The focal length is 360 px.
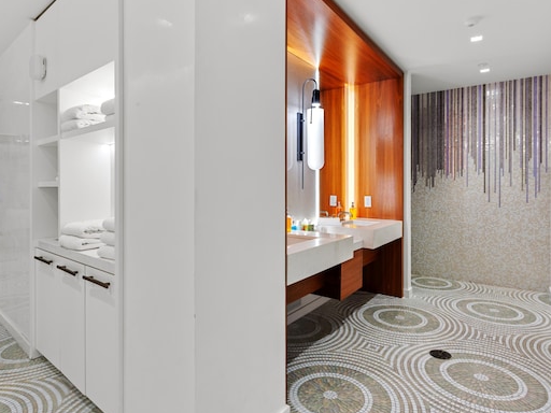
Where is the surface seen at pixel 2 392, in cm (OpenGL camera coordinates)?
(-153, -104, -206)

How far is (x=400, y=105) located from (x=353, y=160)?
71cm

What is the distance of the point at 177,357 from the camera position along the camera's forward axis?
1313 millimetres

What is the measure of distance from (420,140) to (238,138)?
3562 millimetres

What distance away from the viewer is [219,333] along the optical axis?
1.33 metres

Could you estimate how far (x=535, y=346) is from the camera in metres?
2.45

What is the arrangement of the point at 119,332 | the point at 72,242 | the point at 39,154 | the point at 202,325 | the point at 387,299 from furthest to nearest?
the point at 387,299, the point at 39,154, the point at 72,242, the point at 119,332, the point at 202,325

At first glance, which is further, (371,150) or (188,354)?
(371,150)

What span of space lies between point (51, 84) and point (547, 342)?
3.72m

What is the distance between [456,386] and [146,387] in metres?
1.66

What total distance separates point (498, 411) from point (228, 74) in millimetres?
2049

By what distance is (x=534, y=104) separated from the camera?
12.0 feet

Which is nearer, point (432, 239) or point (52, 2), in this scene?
point (52, 2)

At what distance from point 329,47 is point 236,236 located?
195 centimetres

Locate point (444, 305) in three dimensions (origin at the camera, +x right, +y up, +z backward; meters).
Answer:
(1.60, -0.94, -3.34)

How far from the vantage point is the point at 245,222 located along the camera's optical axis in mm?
1446

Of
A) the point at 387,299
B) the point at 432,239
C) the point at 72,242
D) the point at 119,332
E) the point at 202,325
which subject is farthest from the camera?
the point at 432,239

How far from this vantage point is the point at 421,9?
7.50 feet

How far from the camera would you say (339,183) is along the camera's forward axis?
3.71m

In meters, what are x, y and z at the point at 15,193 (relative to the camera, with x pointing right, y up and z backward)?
(-1.88, 0.10, -2.66)

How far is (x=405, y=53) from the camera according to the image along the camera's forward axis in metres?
3.05

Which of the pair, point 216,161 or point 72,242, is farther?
point 72,242

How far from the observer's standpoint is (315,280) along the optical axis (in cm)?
239
